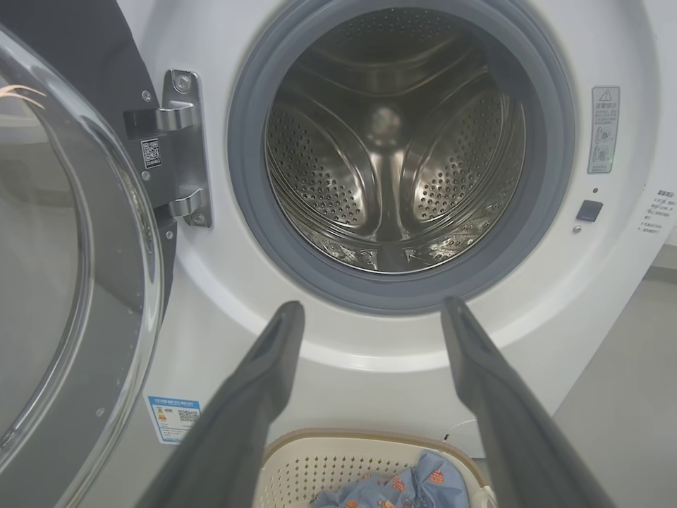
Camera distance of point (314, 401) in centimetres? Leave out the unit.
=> 47.3
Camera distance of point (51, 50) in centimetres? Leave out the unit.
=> 17.5
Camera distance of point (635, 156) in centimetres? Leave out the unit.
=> 29.2
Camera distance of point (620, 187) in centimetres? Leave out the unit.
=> 31.2
